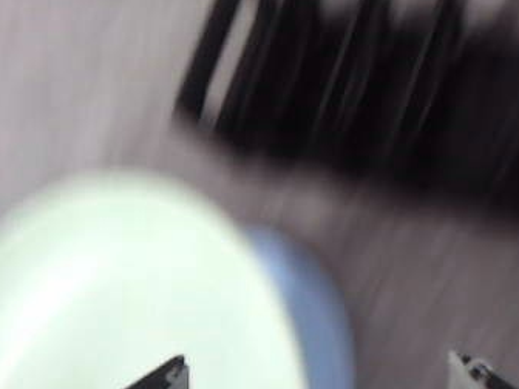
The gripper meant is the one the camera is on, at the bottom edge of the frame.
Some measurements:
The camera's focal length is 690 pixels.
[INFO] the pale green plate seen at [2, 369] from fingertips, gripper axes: left 13.9 centimetres / down 8.6 centimetres / forward 14.2 centimetres
